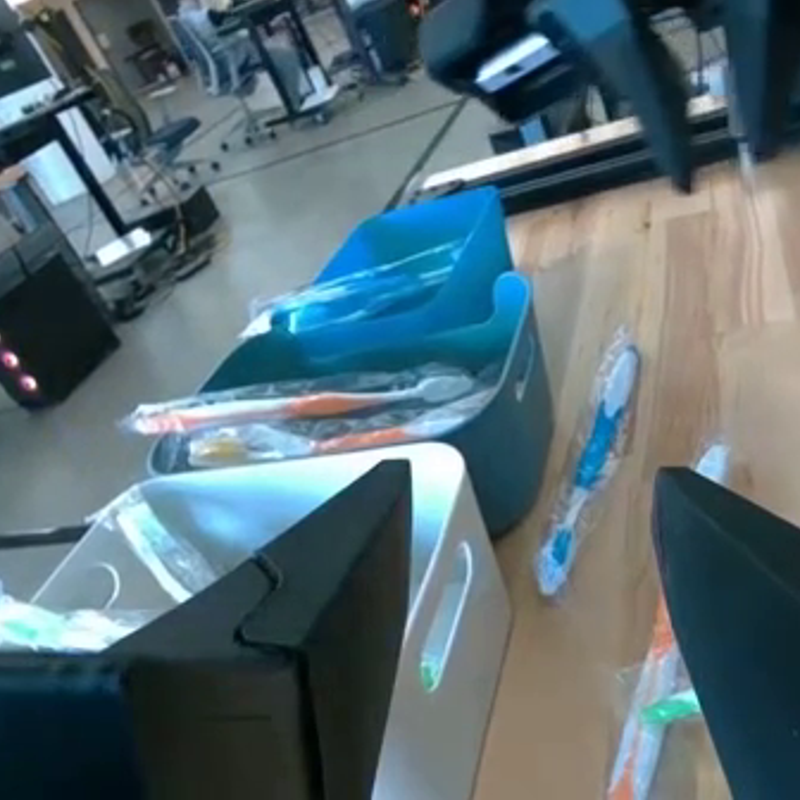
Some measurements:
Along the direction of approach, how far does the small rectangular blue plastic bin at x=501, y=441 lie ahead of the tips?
22.5 cm.
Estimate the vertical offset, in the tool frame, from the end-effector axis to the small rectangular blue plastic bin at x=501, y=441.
9.2 cm down.
